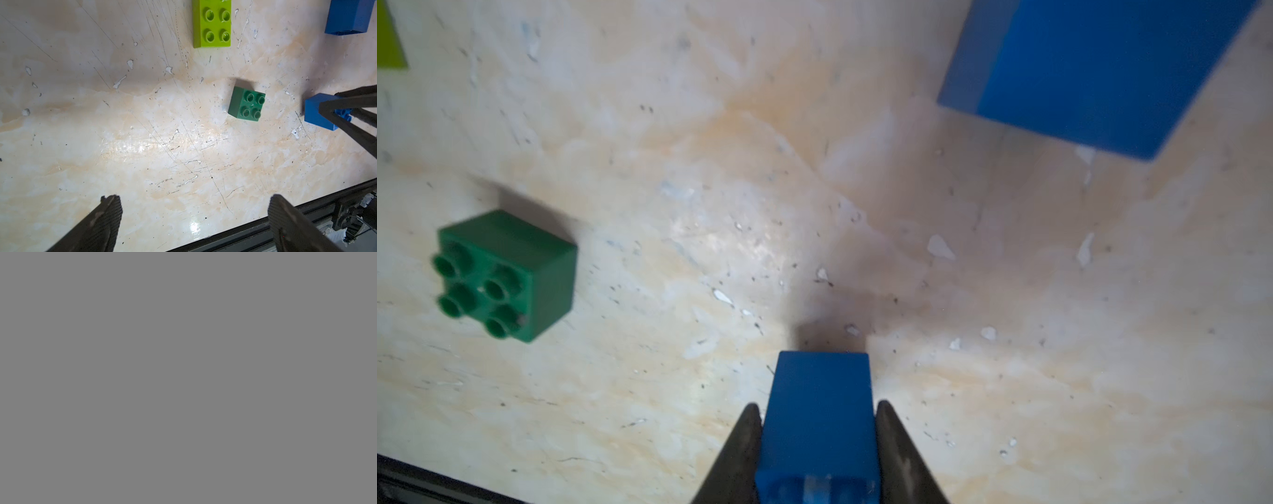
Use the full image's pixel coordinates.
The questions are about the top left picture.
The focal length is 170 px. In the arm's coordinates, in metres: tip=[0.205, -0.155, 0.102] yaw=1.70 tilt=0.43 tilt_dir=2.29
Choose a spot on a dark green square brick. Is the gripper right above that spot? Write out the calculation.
Dark green square brick: pixel (246, 104)
Spot straight below the gripper: (162, 141)
Error right in the image ~ 0.092 m
Error up in the image ~ 0.035 m
Image right, in the arm's axes = (cos(yaw), sin(yaw)) = (cos(1.70), sin(1.70)) = (-0.129, 0.992)
Image up, in the arm's axes = (-sin(yaw), cos(yaw)) = (-0.992, -0.129)
Move = error right * image right + error up * image up = 0.092 * (-0.129, 0.992) + 0.035 * (-0.992, -0.129) = (-0.047, 0.087) m
Target = tip + move = (0.205, -0.155) + (-0.047, 0.087) = (0.158, -0.068) m
Length of the move = sqrt((-0.047)**2 + 0.087**2) = 0.099 m
Lined up (within 0.02 m)? 0.099 >= 0.02, so no
